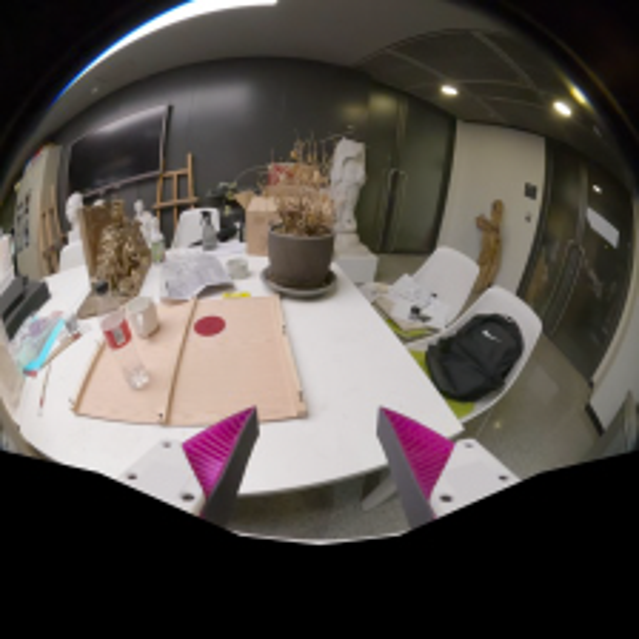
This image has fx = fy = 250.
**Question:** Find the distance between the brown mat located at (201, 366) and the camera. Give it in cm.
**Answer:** Approximately 51.4 centimetres.

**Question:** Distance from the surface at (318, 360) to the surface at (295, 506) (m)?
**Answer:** That's roughly 0.901 metres.

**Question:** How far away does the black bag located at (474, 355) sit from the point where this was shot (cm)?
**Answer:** 84.9 centimetres from the camera.

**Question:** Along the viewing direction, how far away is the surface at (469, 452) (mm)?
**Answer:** It's about 84 millimetres away.

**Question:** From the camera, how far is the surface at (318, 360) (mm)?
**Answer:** 578 millimetres from the camera.

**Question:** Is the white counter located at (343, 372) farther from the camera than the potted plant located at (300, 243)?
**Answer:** no

